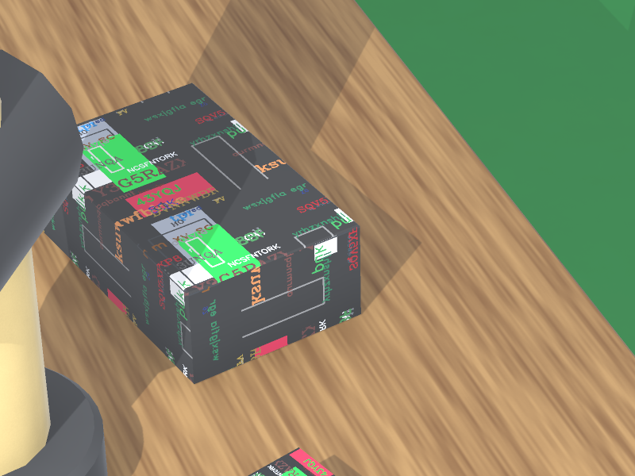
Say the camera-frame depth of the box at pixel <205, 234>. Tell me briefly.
Estimated at 4.1 feet.
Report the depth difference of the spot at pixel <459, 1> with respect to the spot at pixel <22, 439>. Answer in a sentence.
It's 5.7 feet deeper.
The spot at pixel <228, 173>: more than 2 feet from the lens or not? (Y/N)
Y
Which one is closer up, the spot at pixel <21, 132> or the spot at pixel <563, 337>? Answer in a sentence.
The spot at pixel <21, 132> is the nearer one.
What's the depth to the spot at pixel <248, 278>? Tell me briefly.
Roughly 4.0 feet.
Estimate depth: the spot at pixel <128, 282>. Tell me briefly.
Maybe 4.1 feet.
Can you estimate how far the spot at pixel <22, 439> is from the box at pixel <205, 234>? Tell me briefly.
Best guess: 0.5 feet.
